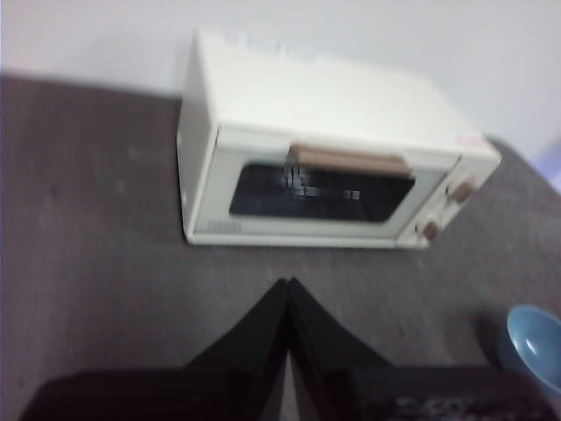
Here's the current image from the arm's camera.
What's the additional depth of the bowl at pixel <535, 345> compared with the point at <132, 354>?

About 17cm

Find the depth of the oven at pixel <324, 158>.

About 39cm

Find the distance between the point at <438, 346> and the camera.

About 52cm

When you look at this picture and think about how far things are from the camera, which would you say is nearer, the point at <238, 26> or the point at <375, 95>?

The point at <375, 95>

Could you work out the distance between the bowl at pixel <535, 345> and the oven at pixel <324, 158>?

About 42cm

